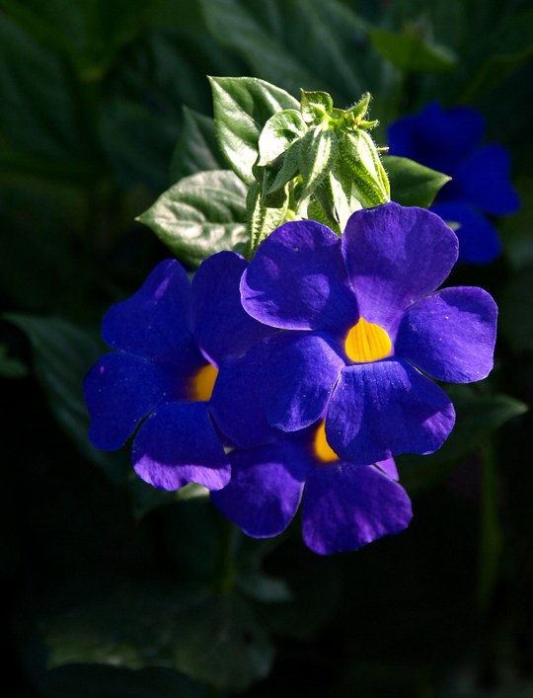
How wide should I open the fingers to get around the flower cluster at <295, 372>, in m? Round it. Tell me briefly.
The flower cluster at <295, 372> measures 0.07 meters across.

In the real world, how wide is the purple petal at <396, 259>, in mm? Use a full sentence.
The estimated width of the purple petal at <396, 259> is 21 millimeters.

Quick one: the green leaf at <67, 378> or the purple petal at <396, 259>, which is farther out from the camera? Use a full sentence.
Of the purple petal at <396, 259> and the green leaf at <67, 378>, the one sitting further away is the green leaf.

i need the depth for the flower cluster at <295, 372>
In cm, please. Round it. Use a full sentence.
The estimated depth of the flower cluster at <295, 372> from the camera is 23 centimeters.

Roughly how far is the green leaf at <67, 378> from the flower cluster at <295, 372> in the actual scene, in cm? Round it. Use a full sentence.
The distance from the green leaf at <67, 378> to the flower cluster at <295, 372> is 11 centimeters.

